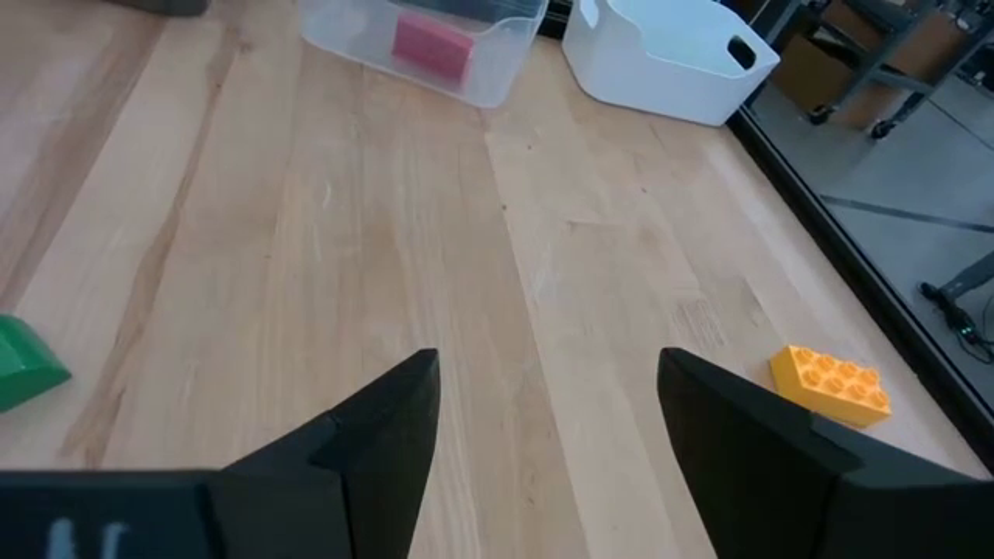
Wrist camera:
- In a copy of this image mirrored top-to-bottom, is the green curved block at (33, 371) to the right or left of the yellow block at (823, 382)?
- Left.
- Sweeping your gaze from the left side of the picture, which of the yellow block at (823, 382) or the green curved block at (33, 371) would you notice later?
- The yellow block.
